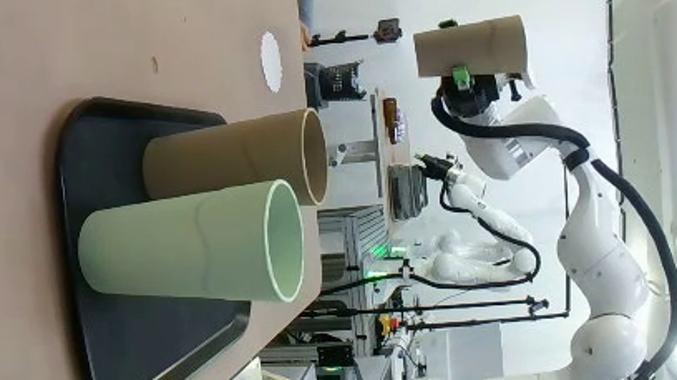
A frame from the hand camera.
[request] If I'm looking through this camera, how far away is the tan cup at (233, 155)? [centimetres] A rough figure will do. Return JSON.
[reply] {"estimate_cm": 50}
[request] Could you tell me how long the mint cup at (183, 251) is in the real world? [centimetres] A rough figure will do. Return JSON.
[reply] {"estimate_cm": 18}
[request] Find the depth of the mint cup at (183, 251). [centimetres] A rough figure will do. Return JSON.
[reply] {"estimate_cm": 39}
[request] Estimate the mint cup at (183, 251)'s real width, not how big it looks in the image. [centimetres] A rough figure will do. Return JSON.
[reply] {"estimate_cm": 7}
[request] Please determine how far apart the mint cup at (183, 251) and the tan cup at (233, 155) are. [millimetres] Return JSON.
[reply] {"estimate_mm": 133}
